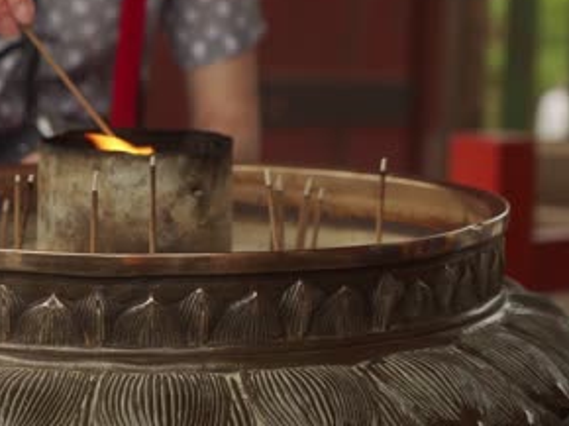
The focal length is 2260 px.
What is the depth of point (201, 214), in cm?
158.0
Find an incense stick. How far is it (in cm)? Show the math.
Position in the image: (67, 81)
Edge pixels: (24, 28), (110, 134)
Size in pixels = sqrt((110 - 24)**2 + (134 - 28)**2) = 136 px
Real size ~ 9.8 cm
Depth = focal length * real size / size in pixels = 2260 * 9.8 / 136 = 162.9 cm
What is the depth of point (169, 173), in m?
1.56
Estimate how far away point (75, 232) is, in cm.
159.1
